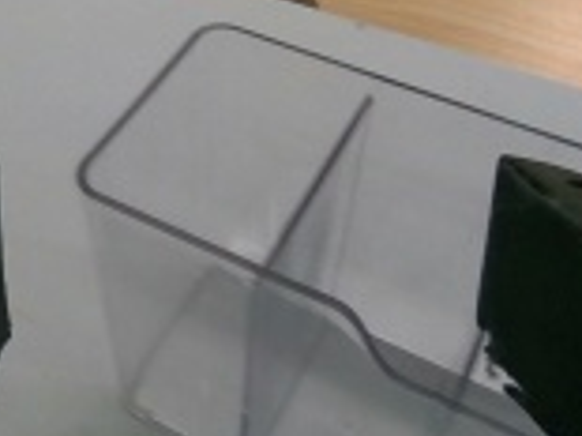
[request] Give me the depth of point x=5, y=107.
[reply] Roughly 30.8 centimetres.
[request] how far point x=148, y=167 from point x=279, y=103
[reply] Close to 3.8 centimetres.
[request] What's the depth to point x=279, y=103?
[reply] The depth is 19.9 centimetres.
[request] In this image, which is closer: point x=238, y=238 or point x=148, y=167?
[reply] Point x=148, y=167 is in front.
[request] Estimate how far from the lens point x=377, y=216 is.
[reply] It's 21.8 centimetres away.
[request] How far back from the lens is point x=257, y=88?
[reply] Estimated at 19.7 centimetres.
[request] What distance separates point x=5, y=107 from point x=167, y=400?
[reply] Around 15.1 centimetres.
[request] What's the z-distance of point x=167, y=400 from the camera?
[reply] Point x=167, y=400 sits about 21.9 centimetres away.
